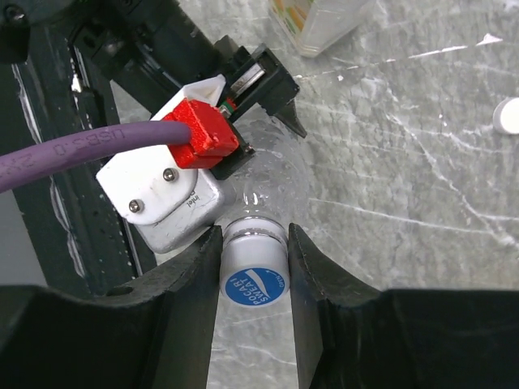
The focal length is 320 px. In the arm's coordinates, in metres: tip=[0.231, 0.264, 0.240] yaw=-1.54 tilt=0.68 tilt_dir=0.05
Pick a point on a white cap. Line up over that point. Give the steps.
White cap: pixel (255, 279)
Spot straight below the gripper: (254, 232)
Gap right in the image ≈ 0.002 m
Gap up in the image ≈ -0.010 m
Image right, in the arm's axes = (cos(yaw), sin(yaw)) = (cos(-1.54), sin(-1.54)) = (0.031, -1.000)
Image up, in the arm's axes = (-sin(yaw), cos(yaw)) = (1.000, 0.031)
Move = gap right × image right + gap up × image up = 0.002 × (0.031, -1.000) + (-0.010) × (1.000, 0.031) = (-0.010, -0.002) m
Goal = tip + move = (0.231, 0.264) + (-0.010, -0.002) = (0.221, 0.262) m
Distance to move = √((-0.010)² + (-0.002)²) = 0.010 m
Lined up before moving (within 0.02 m)? 0.010 < 0.02, so yes
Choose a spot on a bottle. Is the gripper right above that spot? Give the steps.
Bottle: pixel (255, 224)
Spot straight below the gripper: (254, 232)
Gap right in the image ≈ 0.001 m
Gap up in the image ≈ 0.007 m
Image right, in the arm's axes = (cos(yaw), sin(yaw)) = (cos(-1.54), sin(-1.54)) = (0.031, -1.000)
Image up, in the arm's axes = (-sin(yaw), cos(yaw)) = (1.000, 0.031)
Move = gap right × image right + gap up × image up = 0.001 × (0.031, -1.000) + 0.007 × (1.000, 0.031) = (0.007, -0.001) m
Goal = tip + move = (0.231, 0.264) + (0.007, -0.001) = (0.238, 0.263) m
Distance to move = √(0.007² + (-0.001)²) = 0.007 m
Lined up (within 0.02 m)? 0.007 < 0.02, so yes
